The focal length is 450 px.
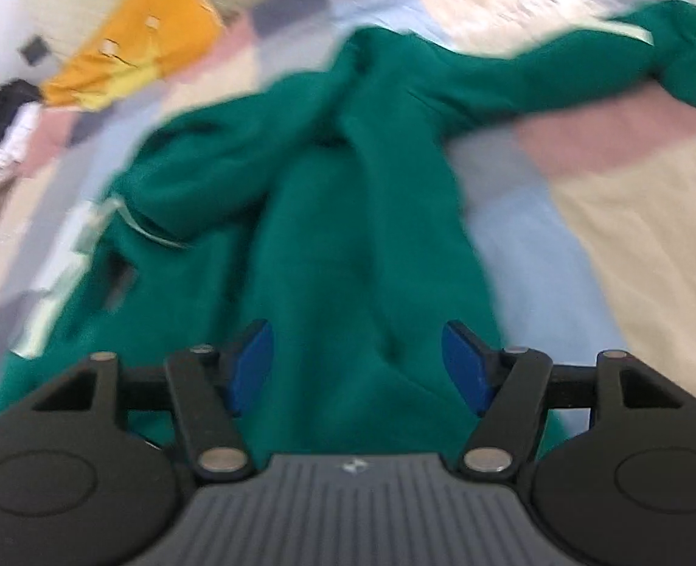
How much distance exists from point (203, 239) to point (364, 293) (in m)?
0.171

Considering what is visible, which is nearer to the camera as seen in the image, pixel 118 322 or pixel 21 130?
pixel 118 322

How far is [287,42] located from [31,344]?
65.2 cm

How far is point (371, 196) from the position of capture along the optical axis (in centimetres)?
34.2

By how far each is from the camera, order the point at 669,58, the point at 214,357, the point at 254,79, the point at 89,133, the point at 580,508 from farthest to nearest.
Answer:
the point at 89,133 → the point at 254,79 → the point at 669,58 → the point at 214,357 → the point at 580,508

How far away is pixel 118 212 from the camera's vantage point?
43.3 cm

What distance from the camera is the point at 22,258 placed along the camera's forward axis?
0.676 metres

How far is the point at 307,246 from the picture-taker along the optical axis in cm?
32.7

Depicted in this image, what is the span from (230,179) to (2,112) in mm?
1406

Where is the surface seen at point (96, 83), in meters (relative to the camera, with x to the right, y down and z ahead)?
(-0.676, -0.506, 0.981)

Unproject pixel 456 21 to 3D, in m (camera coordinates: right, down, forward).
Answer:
(0.171, -0.403, 0.607)

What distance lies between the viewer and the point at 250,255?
385 mm

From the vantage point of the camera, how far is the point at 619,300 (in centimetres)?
26.1

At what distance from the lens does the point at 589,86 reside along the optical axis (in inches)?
14.91

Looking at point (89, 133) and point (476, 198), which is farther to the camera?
point (89, 133)

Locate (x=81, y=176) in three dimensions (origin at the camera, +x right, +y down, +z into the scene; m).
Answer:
(-0.532, -0.194, 0.772)

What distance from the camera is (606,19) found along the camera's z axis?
0.367m

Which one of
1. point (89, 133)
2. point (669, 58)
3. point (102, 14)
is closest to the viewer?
point (669, 58)

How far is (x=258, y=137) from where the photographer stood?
440mm

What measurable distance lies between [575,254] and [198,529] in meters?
0.315

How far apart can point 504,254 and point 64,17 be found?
1.416m

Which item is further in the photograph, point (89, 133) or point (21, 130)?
point (21, 130)
